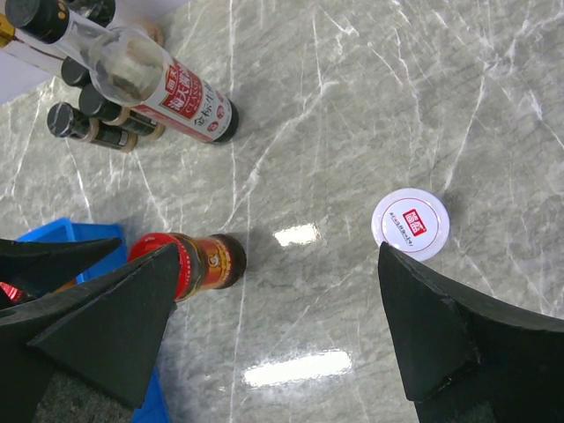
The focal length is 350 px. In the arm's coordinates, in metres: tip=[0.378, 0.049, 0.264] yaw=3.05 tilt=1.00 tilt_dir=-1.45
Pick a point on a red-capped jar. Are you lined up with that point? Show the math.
Red-capped jar: pixel (212, 260)
Where the gripper would land if it went straight down: (359, 245)
Gap right in the image ≈ -0.138 m
Gap up in the image ≈ -0.015 m
Image right, in the arm's axes = (cos(yaw), sin(yaw)) = (cos(3.05), sin(3.05)) = (-0.996, 0.091)
Image up, in the arm's axes = (-sin(yaw), cos(yaw)) = (-0.091, -0.996)
Move = gap right · image right + gap up · image up = -0.138 · (-0.996, 0.091) + (-0.015) · (-0.091, -0.996) = (0.139, 0.002) m
Target = tip + move = (0.378, 0.049) + (0.139, 0.002) = (0.517, 0.051) m
Length of the move = √(0.139² + 0.002²) = 0.139 m
Lined up (within 0.02 m)? 0.139 ≥ 0.02, so no
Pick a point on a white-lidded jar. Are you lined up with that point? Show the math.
White-lidded jar: pixel (410, 218)
Where the gripper would land if it went straight down: (359, 245)
Gap right in the image ≈ 0.055 m
Gap up in the image ≈ 0.023 m
Image right, in the arm's axes = (cos(yaw), sin(yaw)) = (cos(3.05), sin(3.05)) = (-0.996, 0.091)
Image up, in the arm's axes = (-sin(yaw), cos(yaw)) = (-0.091, -0.996)
Move = gap right · image right + gap up · image up = 0.055 · (-0.996, 0.091) + 0.023 · (-0.091, -0.996) = (-0.057, -0.018) m
Target = tip + move = (0.378, 0.049) + (-0.057, -0.018) = (0.321, 0.031) m
Length of the move = √((-0.057)² + (-0.018)²) = 0.060 m
Lined up (within 0.02 m)? 0.060 ≥ 0.02, so no
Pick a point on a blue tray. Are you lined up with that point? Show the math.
Blue tray: pixel (59, 231)
Where the gripper would land if it went straight down: (359, 245)
Gap right in the image ≈ -0.352 m
Gap up in the image ≈ 0.017 m
Image right, in the arm's axes = (cos(yaw), sin(yaw)) = (cos(3.05), sin(3.05)) = (-0.996, 0.091)
Image up, in the arm's axes = (-sin(yaw), cos(yaw)) = (-0.091, -0.996)
Move = gap right · image right + gap up · image up = -0.352 · (-0.996, 0.091) + 0.017 · (-0.091, -0.996) = (0.349, -0.049) m
Target = tip + move = (0.378, 0.049) + (0.349, -0.049) = (0.727, 0.000) m
Length of the move = √(0.349² + (-0.049)²) = 0.352 m
Lined up (within 0.02 m)? 0.352 ≥ 0.02, so no
